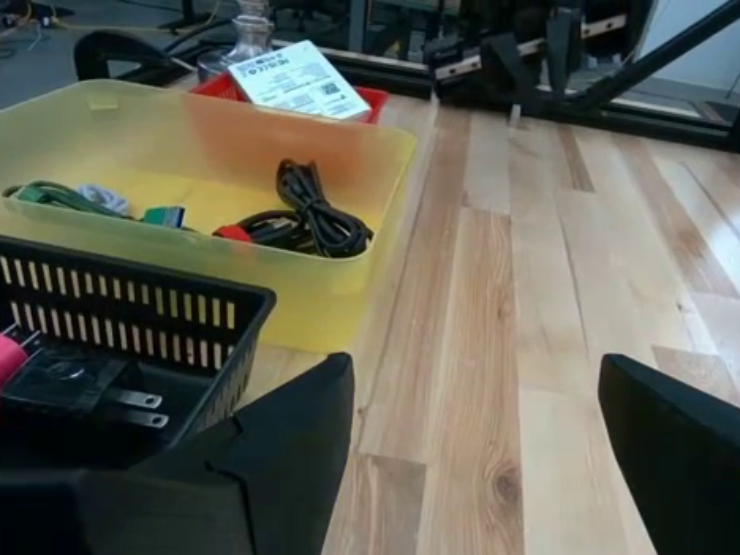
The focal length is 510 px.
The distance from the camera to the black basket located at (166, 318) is 24.1 centimeters.
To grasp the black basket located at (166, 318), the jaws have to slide left.
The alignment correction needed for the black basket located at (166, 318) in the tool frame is 13.8 centimeters to the left and 4.0 centimeters down.
